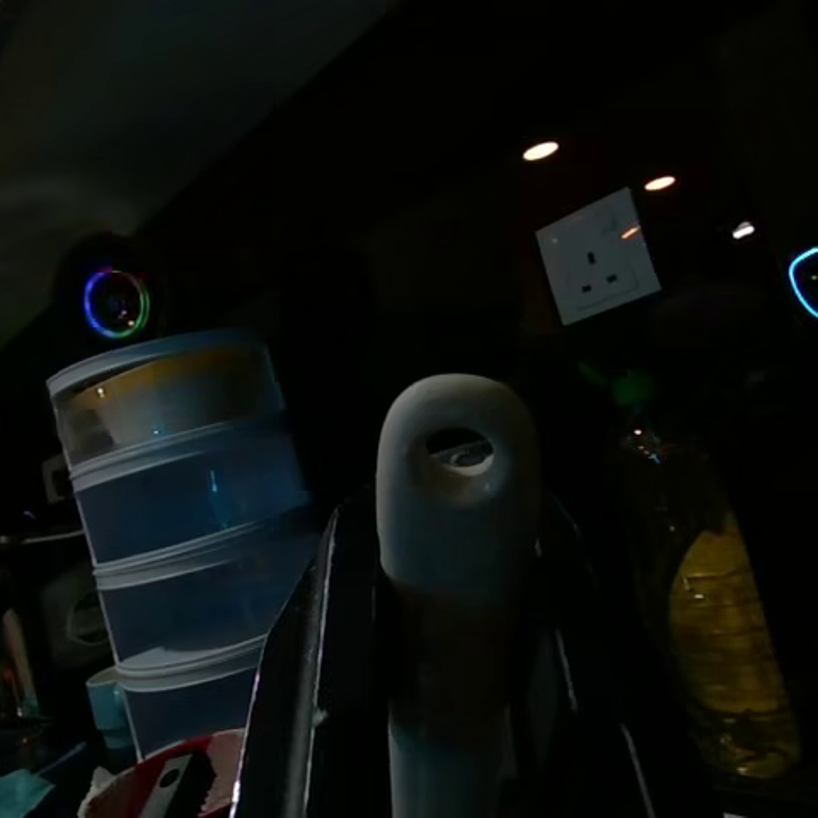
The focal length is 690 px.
- the white wall socket_width: 3 in
